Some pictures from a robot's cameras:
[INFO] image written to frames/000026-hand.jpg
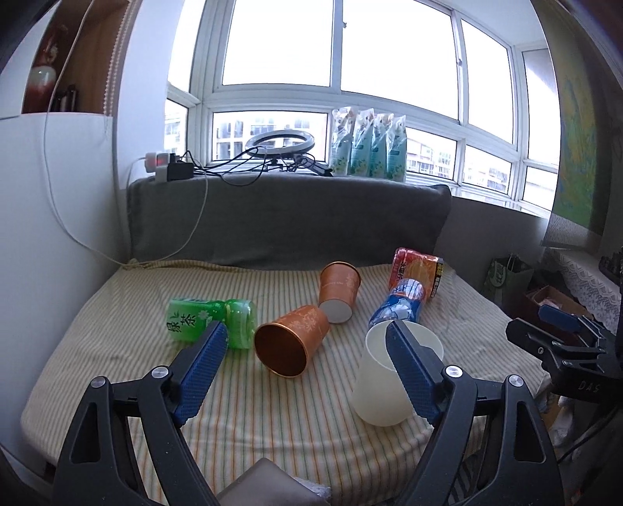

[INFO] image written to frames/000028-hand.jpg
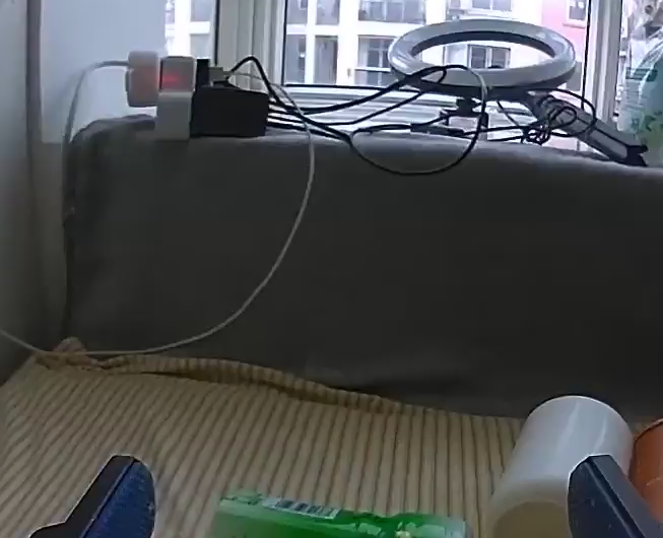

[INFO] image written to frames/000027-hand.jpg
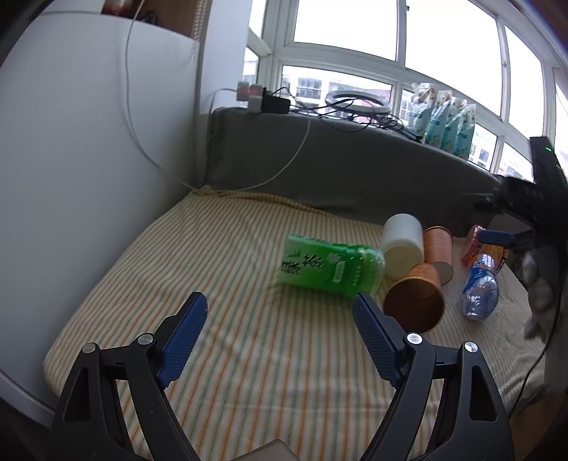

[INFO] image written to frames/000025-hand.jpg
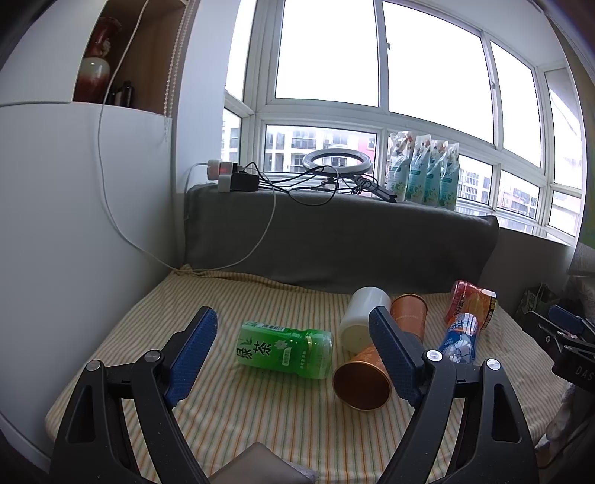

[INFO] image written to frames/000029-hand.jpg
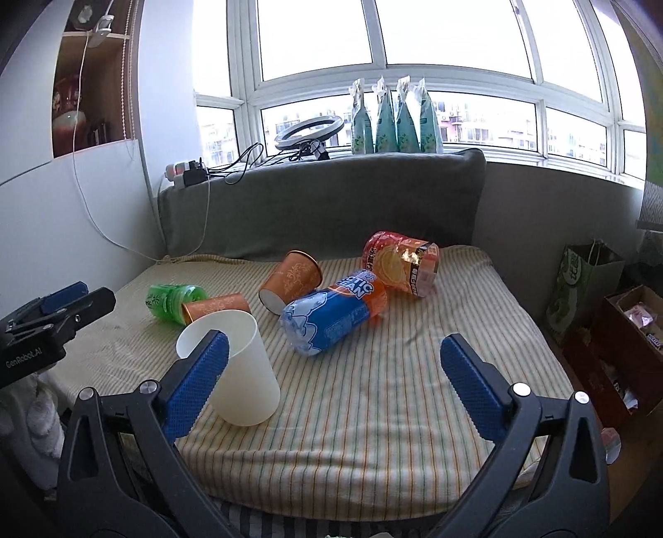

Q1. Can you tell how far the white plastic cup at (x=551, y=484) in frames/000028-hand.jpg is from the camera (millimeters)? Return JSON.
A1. {"answer_mm": 280}

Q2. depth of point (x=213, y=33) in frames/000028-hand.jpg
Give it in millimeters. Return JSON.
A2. {"answer_mm": 1162}

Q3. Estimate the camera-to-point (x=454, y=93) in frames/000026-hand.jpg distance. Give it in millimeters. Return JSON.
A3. {"answer_mm": 1087}

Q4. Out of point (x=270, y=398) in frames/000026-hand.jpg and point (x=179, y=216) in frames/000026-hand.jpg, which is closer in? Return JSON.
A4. {"answer": "point (x=270, y=398) in frames/000026-hand.jpg"}

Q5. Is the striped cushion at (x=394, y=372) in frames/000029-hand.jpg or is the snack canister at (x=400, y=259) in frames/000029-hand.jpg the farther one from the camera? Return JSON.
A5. {"answer": "snack canister"}

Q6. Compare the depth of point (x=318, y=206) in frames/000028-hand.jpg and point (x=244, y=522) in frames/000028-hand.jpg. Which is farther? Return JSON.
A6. {"answer": "point (x=318, y=206) in frames/000028-hand.jpg"}

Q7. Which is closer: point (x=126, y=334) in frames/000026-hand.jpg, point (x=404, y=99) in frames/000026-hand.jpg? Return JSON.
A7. {"answer": "point (x=126, y=334) in frames/000026-hand.jpg"}

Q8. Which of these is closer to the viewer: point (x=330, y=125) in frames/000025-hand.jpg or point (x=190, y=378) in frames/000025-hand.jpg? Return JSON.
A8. {"answer": "point (x=190, y=378) in frames/000025-hand.jpg"}

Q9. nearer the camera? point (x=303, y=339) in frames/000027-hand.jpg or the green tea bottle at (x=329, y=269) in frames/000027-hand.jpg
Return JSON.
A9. {"answer": "point (x=303, y=339) in frames/000027-hand.jpg"}

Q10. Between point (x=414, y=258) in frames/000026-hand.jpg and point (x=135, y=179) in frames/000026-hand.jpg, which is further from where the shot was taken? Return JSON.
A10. {"answer": "point (x=135, y=179) in frames/000026-hand.jpg"}

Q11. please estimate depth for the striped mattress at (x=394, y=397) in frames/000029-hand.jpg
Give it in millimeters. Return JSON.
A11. {"answer_mm": 214}

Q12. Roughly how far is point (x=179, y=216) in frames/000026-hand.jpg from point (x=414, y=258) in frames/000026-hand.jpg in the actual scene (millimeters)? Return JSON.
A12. {"answer_mm": 506}

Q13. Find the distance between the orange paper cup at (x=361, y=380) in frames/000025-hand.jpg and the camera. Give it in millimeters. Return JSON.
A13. {"answer_mm": 241}

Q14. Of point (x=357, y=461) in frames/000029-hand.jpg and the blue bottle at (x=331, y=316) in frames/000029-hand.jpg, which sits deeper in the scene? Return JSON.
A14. {"answer": "blue bottle at (x=331, y=316) in frames/000029-hand.jpg"}

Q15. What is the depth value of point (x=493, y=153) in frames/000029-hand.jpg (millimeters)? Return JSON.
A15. {"answer_mm": 1047}

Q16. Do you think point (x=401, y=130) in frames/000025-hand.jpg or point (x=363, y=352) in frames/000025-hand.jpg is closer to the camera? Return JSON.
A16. {"answer": "point (x=363, y=352) in frames/000025-hand.jpg"}

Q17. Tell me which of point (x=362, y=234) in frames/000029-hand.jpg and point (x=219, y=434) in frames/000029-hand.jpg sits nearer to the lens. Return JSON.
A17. {"answer": "point (x=219, y=434) in frames/000029-hand.jpg"}

